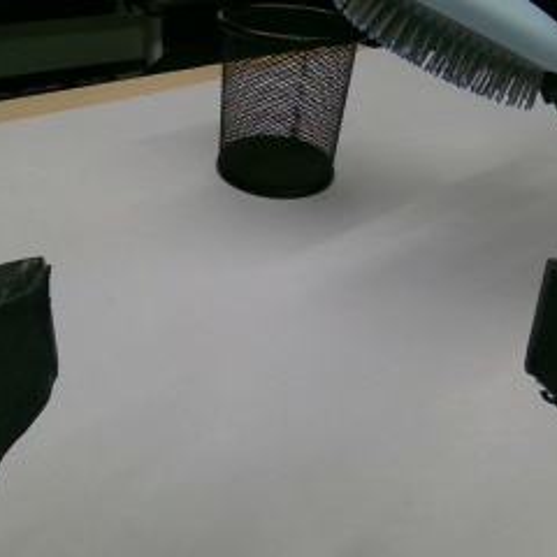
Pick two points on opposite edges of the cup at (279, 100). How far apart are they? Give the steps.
Real span ≈ 7.6 cm
Endpoints: (221, 100), (344, 100)
Span in pixels = 344 − 221 = 123 px
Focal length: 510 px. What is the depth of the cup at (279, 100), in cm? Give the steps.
Distance = focal length × real span / span in pixels = 510 × 7.6 / 123 = 31.5 cm
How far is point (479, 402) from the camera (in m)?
0.21
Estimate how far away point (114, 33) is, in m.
1.66
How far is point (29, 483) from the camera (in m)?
0.17
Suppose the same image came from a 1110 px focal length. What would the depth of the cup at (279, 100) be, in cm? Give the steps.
Distance = focal length × real span / span in pixels = 1110 × 7.6 / 123 = 68.6 cm
